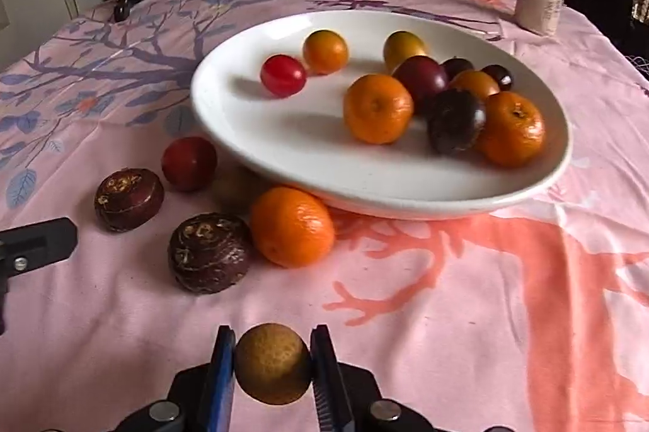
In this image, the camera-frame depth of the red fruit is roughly 20.4 centimetres.
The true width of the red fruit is 3.2 centimetres.
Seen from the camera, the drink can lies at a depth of 34.2 centimetres.
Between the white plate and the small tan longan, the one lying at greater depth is the white plate.
